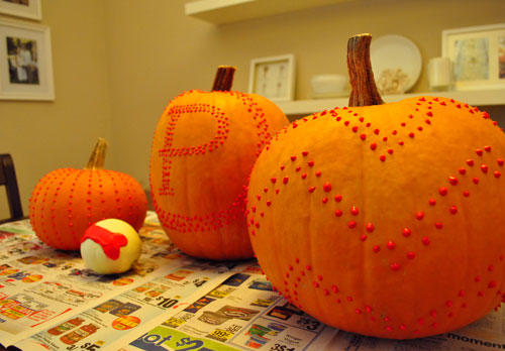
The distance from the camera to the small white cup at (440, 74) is one hundred ninety-three centimetres.
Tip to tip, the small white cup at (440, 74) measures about twelve centimetres.
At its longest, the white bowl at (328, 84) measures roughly fourteen centimetres.
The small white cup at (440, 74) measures eight centimetres across.
